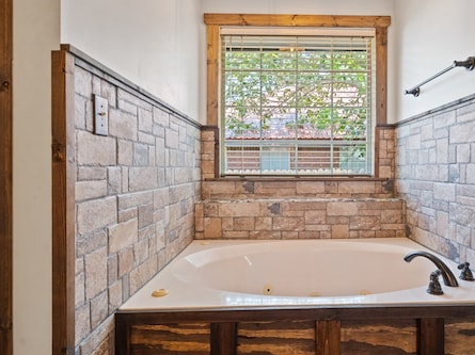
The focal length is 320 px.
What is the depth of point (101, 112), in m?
1.06
